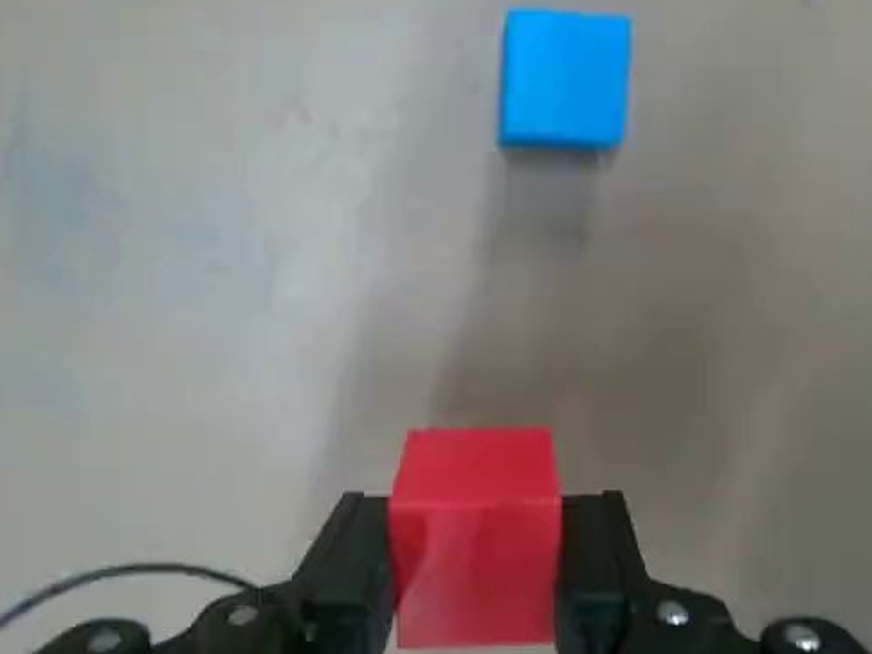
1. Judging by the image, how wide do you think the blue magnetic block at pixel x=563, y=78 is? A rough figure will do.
Roughly 4 cm.
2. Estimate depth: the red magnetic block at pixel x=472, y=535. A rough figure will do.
Roughly 13 cm.
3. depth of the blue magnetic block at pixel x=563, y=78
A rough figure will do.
Roughly 19 cm.
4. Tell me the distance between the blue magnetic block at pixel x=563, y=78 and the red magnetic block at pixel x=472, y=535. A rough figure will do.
Roughly 13 cm.
